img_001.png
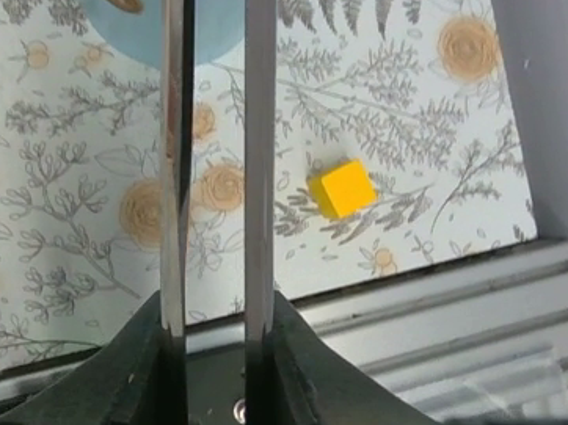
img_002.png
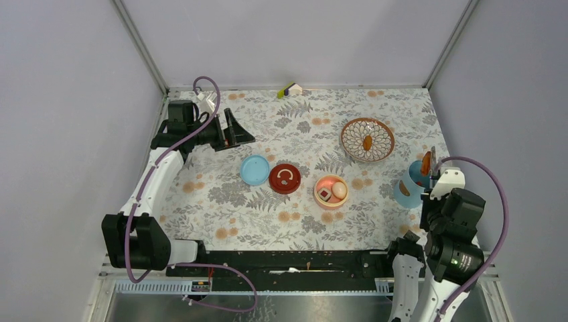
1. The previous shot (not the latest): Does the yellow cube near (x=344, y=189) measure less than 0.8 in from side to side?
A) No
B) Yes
A
